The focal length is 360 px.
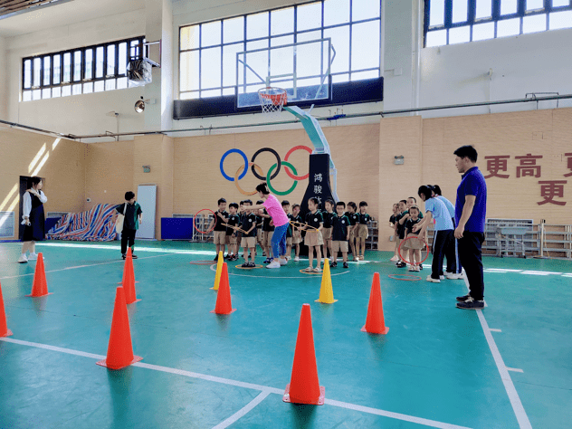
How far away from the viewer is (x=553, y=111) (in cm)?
1189

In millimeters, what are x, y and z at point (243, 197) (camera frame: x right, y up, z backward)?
(-1869, 745, -16013)

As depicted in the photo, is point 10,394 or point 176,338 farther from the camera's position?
point 176,338

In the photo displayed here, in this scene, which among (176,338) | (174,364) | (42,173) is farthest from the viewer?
(42,173)

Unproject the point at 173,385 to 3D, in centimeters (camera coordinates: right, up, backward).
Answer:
(-86, -131, -276)

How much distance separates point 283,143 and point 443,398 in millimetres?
13587

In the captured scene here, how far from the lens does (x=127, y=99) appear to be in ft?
59.2

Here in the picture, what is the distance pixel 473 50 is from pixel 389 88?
3190 millimetres

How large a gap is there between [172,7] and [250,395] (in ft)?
62.6

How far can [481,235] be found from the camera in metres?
5.03

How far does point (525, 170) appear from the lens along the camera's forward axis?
1222 centimetres

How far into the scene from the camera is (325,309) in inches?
195

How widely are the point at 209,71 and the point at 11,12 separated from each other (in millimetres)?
7470

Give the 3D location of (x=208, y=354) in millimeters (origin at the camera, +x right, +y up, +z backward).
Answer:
(-723, -1305, -3370)

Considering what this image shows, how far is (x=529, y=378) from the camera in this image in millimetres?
2915

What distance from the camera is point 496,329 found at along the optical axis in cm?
416

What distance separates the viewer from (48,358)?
325cm

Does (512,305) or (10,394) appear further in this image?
(512,305)

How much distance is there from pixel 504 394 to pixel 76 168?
67.9ft

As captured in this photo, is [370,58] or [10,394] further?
[370,58]

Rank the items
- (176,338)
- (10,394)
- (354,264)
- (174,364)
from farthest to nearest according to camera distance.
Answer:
1. (354,264)
2. (176,338)
3. (174,364)
4. (10,394)

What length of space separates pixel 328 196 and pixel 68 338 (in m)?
8.06

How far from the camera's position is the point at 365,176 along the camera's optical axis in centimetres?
1425
